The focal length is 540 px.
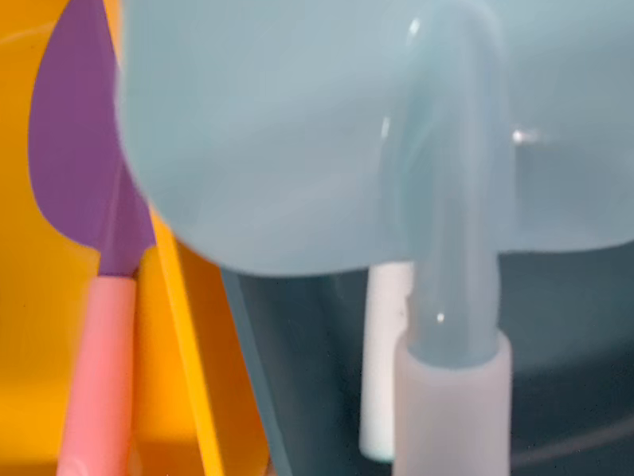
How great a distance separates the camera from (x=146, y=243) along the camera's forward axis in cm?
25.1

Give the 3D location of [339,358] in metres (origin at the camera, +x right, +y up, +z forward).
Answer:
(0.012, -0.047, 0.226)

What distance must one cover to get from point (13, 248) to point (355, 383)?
17.5 cm

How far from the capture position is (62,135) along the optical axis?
25.0cm

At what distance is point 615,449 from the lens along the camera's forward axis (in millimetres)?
196

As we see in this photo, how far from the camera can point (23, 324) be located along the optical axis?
281mm

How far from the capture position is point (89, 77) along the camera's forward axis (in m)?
0.246

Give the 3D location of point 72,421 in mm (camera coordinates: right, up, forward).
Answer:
(-95, -69, 237)

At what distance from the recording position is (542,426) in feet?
0.691

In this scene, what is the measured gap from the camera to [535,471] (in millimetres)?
202

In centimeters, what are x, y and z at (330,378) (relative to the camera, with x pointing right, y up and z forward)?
(0.7, -5.2, 21.7)

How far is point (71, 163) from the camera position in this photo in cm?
24.9

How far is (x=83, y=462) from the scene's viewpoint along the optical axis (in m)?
0.230
